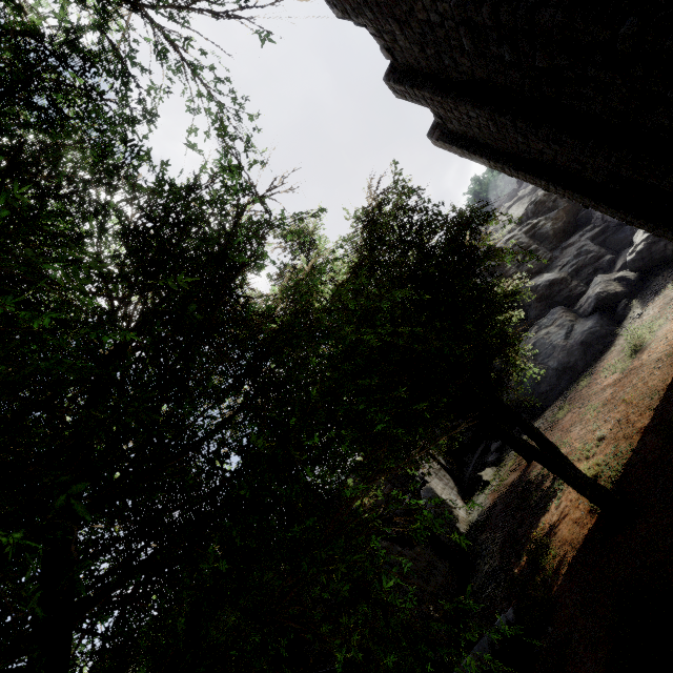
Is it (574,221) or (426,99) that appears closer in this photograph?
(426,99)

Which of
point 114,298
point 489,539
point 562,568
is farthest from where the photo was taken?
point 489,539

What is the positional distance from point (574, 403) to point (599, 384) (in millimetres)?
1564

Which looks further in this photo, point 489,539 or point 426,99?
point 489,539

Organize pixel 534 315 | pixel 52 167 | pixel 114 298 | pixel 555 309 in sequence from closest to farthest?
pixel 114 298
pixel 52 167
pixel 555 309
pixel 534 315

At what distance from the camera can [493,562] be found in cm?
1195

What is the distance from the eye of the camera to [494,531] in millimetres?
13844

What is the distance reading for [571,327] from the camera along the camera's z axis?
20188 mm

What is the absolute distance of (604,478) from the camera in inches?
380

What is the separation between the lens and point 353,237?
32.8 feet

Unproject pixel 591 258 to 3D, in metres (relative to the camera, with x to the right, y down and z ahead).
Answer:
(17.13, -5.26, 22.61)

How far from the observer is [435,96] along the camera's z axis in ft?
35.4

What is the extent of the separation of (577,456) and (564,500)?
1.93 metres

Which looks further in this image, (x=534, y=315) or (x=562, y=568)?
(x=534, y=315)

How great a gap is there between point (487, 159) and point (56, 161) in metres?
16.2

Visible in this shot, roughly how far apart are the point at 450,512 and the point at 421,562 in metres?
6.32

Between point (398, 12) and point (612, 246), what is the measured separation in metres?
23.3

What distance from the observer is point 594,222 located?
24.4 m

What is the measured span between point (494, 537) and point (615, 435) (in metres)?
6.07

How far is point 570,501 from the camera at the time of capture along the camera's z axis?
1051 cm

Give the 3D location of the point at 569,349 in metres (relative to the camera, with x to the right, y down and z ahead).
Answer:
(13.48, 0.76, 19.47)

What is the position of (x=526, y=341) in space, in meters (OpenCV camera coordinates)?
(12.86, 0.32, 22.80)

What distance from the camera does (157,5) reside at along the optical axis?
2428mm
